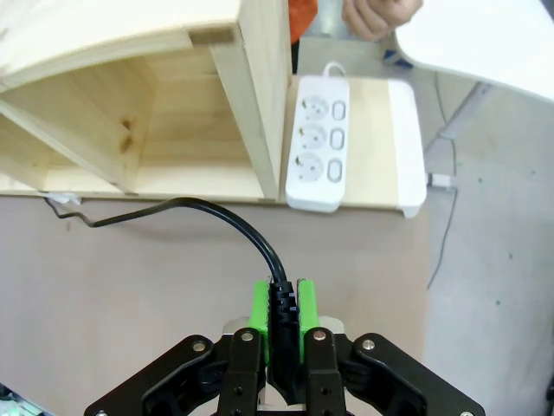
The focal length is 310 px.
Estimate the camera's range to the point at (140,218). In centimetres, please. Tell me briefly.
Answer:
The point at (140,218) sits 46.0 cm from the camera.
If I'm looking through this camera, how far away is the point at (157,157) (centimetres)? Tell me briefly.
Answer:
The depth at the point at (157,157) is 40.4 cm.
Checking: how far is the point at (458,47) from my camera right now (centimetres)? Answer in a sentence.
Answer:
Seen from the camera, the point at (458,47) lies at a depth of 52.5 cm.
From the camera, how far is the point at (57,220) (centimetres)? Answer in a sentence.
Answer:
The point at (57,220) has a depth from the camera of 47.2 cm.
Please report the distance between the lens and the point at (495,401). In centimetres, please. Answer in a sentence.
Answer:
In this image, the depth of the point at (495,401) is roughly 106.3 cm.
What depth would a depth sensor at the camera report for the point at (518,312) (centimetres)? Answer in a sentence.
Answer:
The estimated depth of the point at (518,312) from the camera is 116.2 cm.
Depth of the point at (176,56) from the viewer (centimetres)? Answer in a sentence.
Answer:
Measured from the camera, the point at (176,56) is 37.3 cm away.
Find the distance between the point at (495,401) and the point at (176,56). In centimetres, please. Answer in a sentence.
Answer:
Between the point at (495,401) and the point at (176,56), the distance is 179.0 cm.
